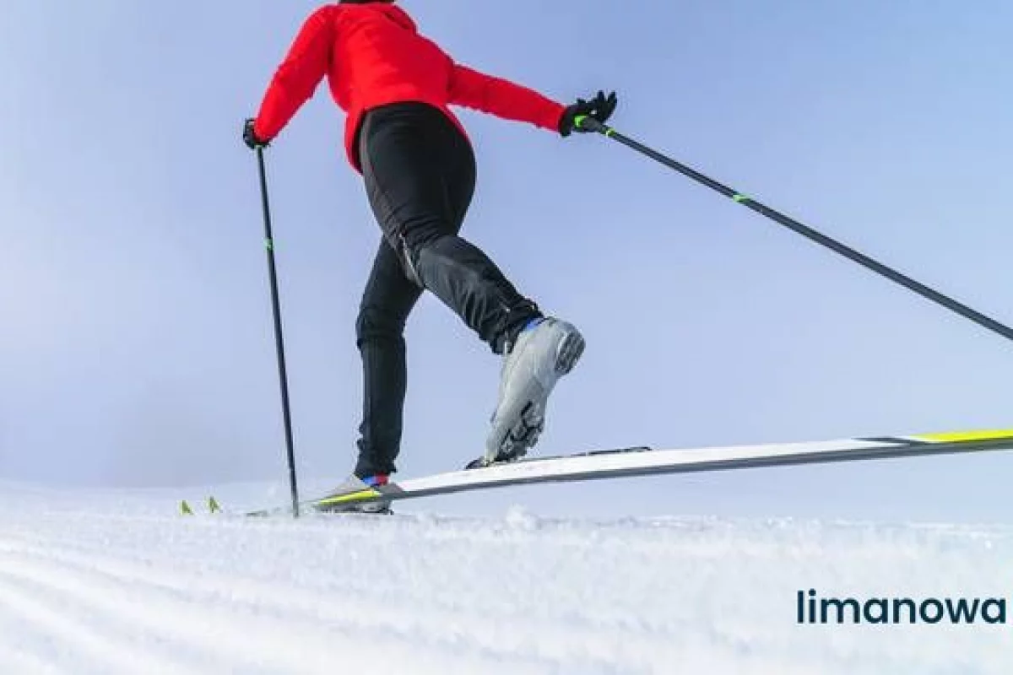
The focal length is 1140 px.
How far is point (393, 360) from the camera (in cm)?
341.2
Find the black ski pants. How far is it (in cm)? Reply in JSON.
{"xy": [419, 261], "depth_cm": 276.2}
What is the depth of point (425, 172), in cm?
291.6
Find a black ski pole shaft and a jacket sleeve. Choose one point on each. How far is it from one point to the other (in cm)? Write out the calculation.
Black ski pole shaft: at (278, 330), depth ≈ 339.9 cm
Jacket sleeve: at (297, 74), depth ≈ 315.0 cm
Offset in the image plane ≈ 71.1 cm
Depth offset = 339.9 - 315.0 = 24.9 cm
Straight-line distance = √(offset in the image plane² + depth offset²) = √(71.1² + 24.9²) = 75.3 cm
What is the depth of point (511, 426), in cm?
256.6
